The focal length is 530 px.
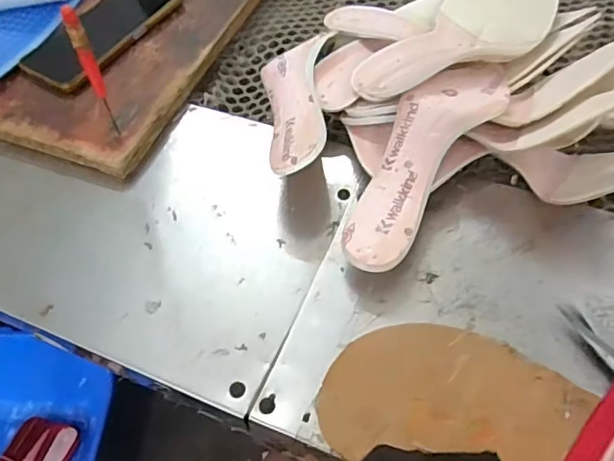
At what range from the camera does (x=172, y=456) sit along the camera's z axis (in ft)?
3.31

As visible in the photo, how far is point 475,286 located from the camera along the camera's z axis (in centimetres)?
37.5

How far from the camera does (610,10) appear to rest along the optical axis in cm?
56.7

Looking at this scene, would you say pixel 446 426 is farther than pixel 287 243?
No

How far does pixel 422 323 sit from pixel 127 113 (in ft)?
1.00

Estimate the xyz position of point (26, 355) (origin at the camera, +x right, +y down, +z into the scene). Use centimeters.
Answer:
(-55.4, 24.6, 105.4)

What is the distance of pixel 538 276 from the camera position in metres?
0.37

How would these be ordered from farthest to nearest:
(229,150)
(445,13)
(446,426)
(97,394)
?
(97,394) > (445,13) > (229,150) > (446,426)

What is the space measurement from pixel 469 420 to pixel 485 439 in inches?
0.53

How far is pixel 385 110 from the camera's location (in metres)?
0.42

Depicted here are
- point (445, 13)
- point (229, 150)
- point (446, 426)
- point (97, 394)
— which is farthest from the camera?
point (97, 394)

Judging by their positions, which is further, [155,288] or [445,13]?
[445,13]

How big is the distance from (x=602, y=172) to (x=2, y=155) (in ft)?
1.62

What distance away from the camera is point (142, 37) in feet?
1.73

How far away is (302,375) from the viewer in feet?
1.15

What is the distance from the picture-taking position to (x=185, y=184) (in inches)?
17.46

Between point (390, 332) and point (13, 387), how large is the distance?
1.00m

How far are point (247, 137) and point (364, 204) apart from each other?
144 millimetres

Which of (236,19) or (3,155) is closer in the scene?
(3,155)

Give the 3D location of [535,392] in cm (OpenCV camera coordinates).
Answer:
(14.0, 9.9, 32.7)

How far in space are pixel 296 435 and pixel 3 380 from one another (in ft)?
3.20

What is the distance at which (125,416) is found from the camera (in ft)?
3.25

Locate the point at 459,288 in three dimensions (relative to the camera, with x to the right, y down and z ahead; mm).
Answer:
(107, 41, 374)
